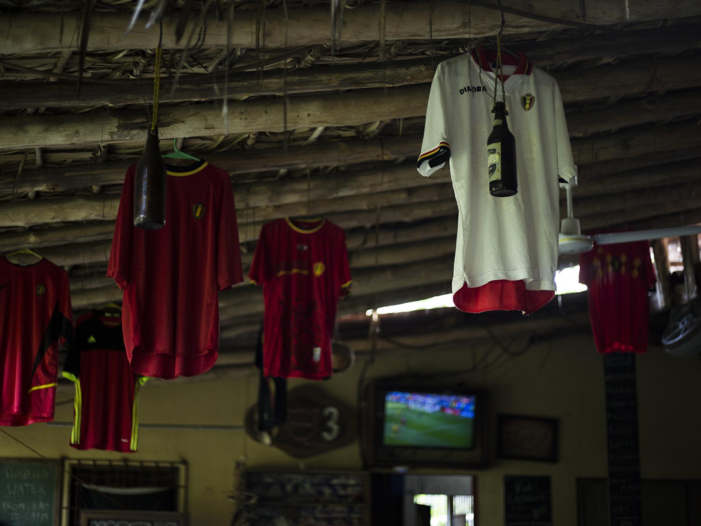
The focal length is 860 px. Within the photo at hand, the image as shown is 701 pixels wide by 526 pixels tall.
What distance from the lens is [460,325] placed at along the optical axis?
8.96 metres

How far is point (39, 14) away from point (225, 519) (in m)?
6.21

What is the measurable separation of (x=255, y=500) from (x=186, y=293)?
16.4 ft

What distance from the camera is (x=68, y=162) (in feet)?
14.8

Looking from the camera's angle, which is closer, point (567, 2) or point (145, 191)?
point (145, 191)

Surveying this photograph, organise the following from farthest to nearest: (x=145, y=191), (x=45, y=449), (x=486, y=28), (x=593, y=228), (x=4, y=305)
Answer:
(x=45, y=449), (x=593, y=228), (x=4, y=305), (x=486, y=28), (x=145, y=191)

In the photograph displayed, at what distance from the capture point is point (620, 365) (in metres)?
9.36

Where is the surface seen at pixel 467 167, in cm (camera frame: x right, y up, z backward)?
(45, 37, -328)

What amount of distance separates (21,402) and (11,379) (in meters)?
0.13

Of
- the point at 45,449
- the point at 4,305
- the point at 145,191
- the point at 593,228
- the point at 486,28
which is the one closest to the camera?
the point at 145,191

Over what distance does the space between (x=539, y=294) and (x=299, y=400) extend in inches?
218

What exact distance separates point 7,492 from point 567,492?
5610 mm

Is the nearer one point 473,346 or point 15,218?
point 15,218

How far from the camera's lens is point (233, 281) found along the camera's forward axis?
3781 mm

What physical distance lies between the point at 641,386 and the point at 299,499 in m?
3.95

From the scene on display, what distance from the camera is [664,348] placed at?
28.8 feet

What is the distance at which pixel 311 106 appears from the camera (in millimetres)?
4248

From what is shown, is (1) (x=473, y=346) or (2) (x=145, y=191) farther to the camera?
(1) (x=473, y=346)

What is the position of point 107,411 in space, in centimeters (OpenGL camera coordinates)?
(-162, -99, -575)

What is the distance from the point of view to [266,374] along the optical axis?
522 cm

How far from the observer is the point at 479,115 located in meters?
3.37

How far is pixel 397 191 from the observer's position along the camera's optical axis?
5678 millimetres

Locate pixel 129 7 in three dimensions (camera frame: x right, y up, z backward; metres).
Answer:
(-0.85, 0.98, -3.31)
